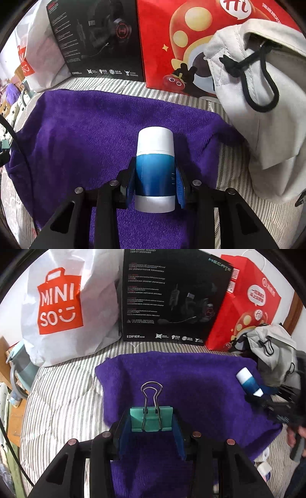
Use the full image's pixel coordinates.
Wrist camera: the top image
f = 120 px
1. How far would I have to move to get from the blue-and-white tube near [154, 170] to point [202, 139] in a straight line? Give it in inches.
2.4
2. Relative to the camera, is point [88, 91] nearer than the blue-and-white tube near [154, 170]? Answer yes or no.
no
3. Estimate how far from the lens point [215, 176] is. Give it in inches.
3.5
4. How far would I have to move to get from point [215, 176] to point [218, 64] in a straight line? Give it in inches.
3.8
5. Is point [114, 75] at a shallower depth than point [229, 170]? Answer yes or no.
no
